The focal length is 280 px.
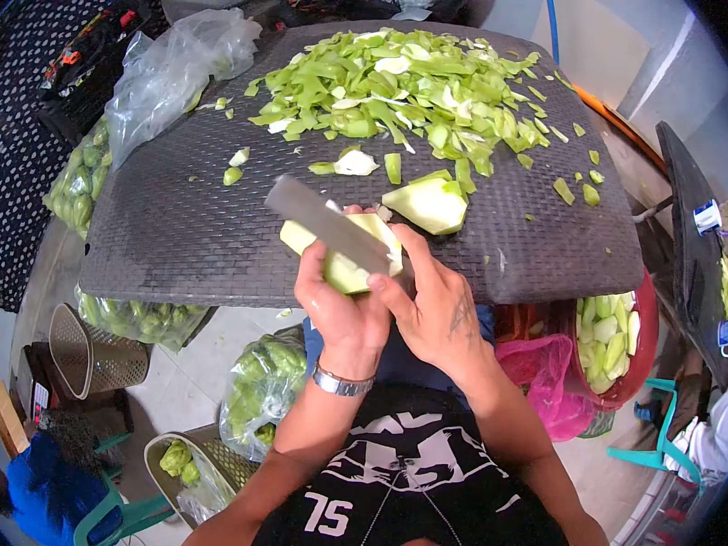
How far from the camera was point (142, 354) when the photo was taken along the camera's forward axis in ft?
3.100

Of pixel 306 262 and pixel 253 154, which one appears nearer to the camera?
pixel 306 262

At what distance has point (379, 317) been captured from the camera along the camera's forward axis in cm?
27.0

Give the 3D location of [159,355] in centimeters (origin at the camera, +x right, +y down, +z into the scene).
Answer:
(-91.0, 37.5, 98.0)

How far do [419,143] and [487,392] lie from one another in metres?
0.370

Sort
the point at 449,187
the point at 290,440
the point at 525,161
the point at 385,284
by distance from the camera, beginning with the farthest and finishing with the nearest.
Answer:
1. the point at 525,161
2. the point at 449,187
3. the point at 290,440
4. the point at 385,284

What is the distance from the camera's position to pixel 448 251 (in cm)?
37.4

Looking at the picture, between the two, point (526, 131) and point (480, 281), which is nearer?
point (480, 281)

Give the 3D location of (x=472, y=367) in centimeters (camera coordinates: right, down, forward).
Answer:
(11.2, 9.6, 26.1)

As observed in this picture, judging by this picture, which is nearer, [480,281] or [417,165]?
[480,281]

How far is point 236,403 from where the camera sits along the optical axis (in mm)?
568

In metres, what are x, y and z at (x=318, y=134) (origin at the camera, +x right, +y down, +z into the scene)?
(-0.073, -0.230, 0.424)

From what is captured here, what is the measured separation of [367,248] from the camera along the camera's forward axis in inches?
10.16

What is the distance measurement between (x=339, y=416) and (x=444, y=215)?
0.275 metres

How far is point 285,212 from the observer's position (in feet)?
0.649

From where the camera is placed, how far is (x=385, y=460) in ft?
0.957

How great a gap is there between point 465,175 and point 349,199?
182mm

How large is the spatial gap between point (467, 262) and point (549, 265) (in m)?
0.143

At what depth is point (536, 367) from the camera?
24.54 inches

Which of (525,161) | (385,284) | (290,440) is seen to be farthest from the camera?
(525,161)

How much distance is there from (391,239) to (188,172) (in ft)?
1.331

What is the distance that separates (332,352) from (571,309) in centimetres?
56.5

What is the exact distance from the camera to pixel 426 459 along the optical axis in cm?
28.2
